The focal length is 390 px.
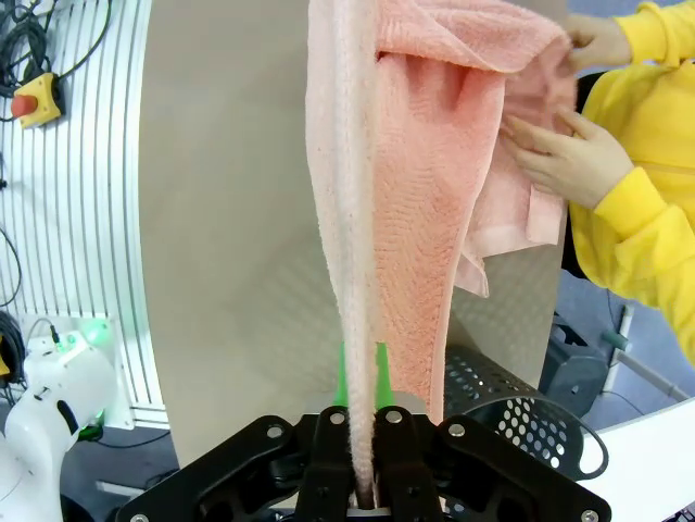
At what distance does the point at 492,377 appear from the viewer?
1.352 ft

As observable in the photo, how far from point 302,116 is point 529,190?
32.1cm

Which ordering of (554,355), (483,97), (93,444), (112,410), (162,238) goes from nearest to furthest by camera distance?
(483,97) < (162,238) < (112,410) < (554,355) < (93,444)

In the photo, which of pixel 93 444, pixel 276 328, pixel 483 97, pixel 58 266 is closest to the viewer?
pixel 483 97

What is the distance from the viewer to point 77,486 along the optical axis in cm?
162.5

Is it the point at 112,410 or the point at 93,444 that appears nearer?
the point at 112,410

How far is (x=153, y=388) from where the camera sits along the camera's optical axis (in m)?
0.661

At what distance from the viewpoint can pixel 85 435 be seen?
2.035 ft

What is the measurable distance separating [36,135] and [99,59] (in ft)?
0.609

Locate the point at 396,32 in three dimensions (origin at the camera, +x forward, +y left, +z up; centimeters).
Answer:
(37.1, -5.2, 25.5)

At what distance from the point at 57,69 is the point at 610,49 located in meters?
0.858

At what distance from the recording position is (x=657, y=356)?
5.693 feet

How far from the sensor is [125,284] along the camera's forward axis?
1.998 ft

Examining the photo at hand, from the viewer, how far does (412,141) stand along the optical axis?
0.413 m

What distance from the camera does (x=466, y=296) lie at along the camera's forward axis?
53.0 centimetres

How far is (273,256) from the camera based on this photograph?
0.487 metres

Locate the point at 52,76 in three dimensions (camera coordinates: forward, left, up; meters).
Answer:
(0.473, 0.507, 0.327)

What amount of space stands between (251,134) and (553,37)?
0.374m

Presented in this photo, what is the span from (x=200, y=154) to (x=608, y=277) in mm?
601

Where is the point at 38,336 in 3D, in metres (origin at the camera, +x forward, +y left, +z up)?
(0.590, 0.610, -0.134)

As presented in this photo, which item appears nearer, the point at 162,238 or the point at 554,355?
the point at 162,238

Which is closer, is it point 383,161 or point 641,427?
point 383,161

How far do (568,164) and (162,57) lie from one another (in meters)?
0.500
